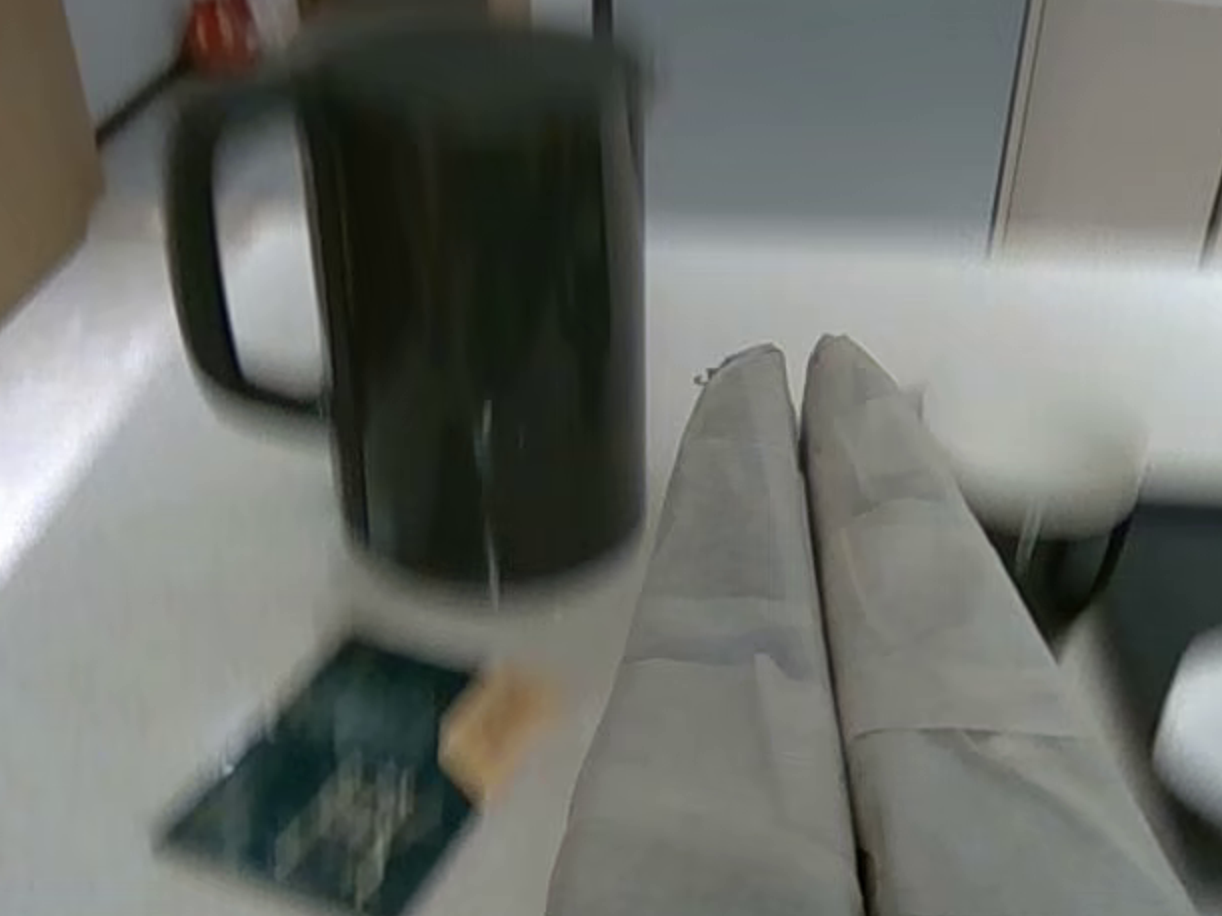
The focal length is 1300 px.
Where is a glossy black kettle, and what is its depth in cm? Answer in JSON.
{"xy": [465, 121], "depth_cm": 46.7}
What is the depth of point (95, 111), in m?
3.050
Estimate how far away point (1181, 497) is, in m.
0.645
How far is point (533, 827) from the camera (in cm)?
47.1
